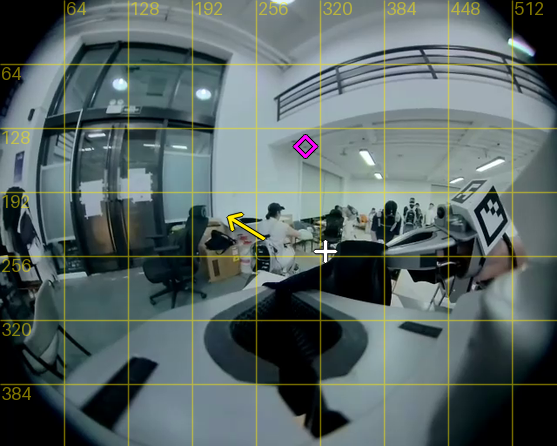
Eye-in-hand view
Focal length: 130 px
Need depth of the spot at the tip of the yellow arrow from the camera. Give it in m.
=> 2.32
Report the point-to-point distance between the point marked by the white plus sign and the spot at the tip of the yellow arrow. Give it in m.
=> 2.65
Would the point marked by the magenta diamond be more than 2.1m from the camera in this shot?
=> yes
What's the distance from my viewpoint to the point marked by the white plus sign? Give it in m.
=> 3.54
